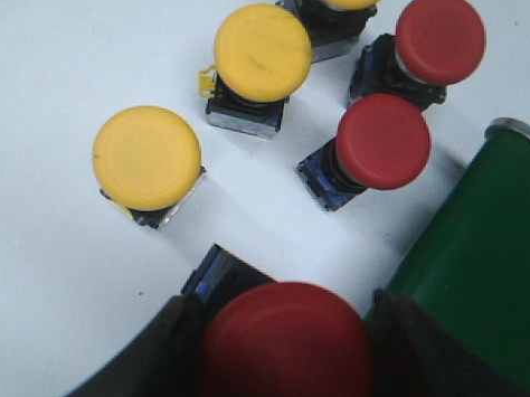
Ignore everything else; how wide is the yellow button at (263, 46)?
3.7 centimeters
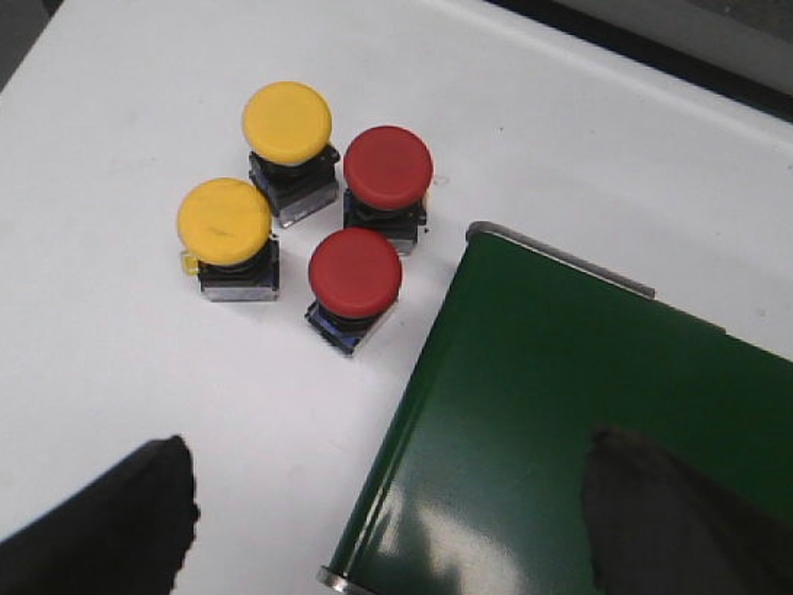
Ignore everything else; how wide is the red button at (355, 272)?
3.7 centimeters
